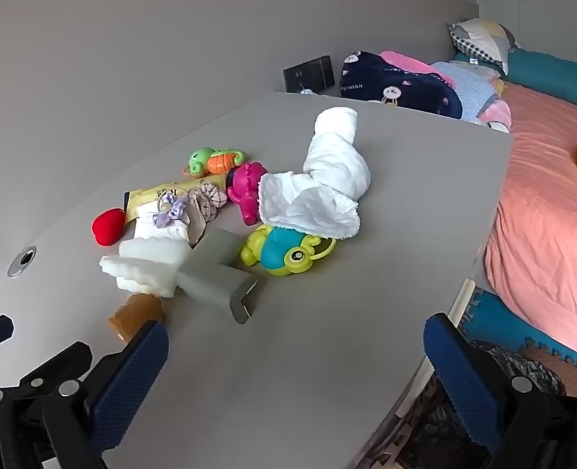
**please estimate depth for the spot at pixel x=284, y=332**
20.1 cm

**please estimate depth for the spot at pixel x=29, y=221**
34.9 cm

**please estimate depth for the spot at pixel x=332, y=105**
49.9 cm

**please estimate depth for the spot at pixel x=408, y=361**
16.9 cm

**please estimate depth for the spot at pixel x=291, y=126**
45.2 cm

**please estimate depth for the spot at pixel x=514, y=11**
154.5 cm

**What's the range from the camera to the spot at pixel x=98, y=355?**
20.3 cm

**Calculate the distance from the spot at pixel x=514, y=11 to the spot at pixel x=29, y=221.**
317.7 cm

